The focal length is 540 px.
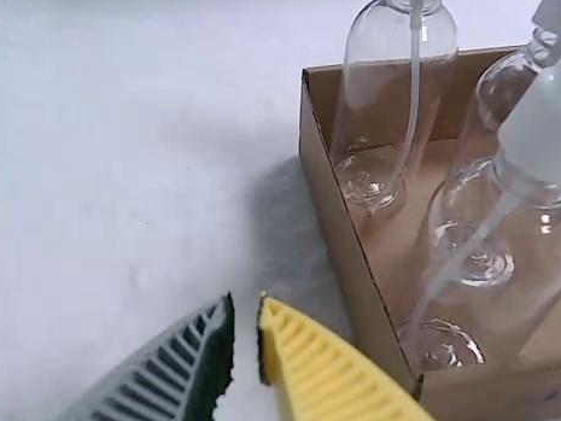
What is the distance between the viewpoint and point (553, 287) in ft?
0.54

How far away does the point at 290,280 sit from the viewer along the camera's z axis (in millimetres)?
253

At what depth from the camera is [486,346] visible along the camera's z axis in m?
0.20

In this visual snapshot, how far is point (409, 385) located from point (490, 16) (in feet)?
1.07

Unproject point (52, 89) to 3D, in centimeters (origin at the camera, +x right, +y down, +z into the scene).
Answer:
(-14.3, -7.6, 33.9)

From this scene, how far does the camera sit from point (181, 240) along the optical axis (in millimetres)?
266

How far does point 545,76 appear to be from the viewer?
125 millimetres

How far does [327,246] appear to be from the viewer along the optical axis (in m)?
0.26

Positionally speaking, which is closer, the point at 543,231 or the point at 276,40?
the point at 543,231

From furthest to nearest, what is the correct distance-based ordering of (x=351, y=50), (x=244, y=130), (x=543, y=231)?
(x=244, y=130)
(x=351, y=50)
(x=543, y=231)

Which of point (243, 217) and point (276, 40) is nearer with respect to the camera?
point (243, 217)

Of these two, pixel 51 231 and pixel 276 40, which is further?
pixel 276 40

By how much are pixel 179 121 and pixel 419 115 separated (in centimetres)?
14.9

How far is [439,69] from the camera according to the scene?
21.8 cm

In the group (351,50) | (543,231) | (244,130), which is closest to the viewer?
(543,231)

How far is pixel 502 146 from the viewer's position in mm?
139

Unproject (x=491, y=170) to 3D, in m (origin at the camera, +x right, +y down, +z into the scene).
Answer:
(0.058, -0.011, 0.150)

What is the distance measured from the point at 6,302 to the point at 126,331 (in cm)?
5.7

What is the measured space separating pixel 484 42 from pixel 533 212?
27.1cm

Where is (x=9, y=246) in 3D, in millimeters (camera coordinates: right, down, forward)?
(-131, 17, 262)

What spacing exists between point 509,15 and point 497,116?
0.26 meters

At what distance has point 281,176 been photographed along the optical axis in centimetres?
29.6

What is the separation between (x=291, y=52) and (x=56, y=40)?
0.16 m
